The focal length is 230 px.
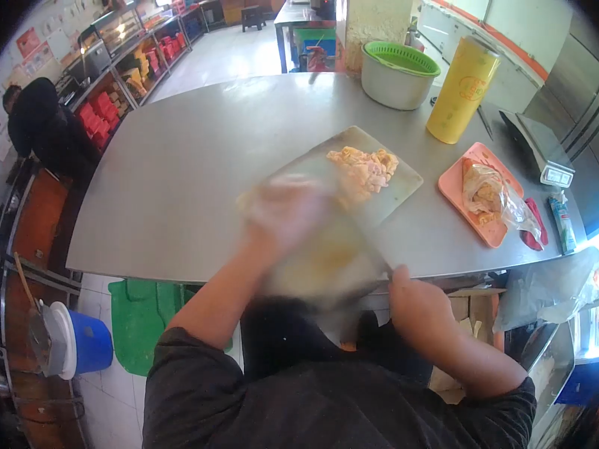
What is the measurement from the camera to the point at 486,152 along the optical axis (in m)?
0.49

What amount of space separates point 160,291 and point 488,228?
96.1cm

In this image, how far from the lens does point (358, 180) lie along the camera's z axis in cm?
44.1

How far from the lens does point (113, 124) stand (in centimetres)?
188.8

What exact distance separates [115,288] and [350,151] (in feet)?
3.04

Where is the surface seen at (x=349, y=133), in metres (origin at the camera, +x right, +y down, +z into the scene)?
(0.122, -0.223, 0.524)

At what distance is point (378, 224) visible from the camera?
437 mm

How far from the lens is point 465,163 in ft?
1.53

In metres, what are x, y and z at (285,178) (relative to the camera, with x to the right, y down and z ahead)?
(-0.028, -0.092, 0.461)

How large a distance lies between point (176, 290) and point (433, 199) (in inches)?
31.21

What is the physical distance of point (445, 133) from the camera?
0.49 meters

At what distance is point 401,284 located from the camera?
30.0cm

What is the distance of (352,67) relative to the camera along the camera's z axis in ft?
2.08

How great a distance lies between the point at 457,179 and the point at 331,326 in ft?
2.96

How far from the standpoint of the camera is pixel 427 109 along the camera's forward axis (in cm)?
57.3

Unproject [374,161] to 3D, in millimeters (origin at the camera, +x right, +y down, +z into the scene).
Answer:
(155, -134, 452)
